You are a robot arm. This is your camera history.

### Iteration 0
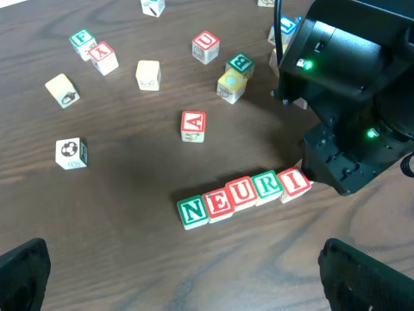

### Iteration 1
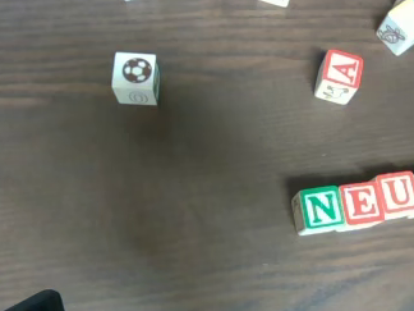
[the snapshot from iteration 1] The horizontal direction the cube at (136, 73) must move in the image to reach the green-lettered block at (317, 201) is right.
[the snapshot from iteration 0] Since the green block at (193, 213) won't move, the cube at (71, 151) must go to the right in the image to meet it.
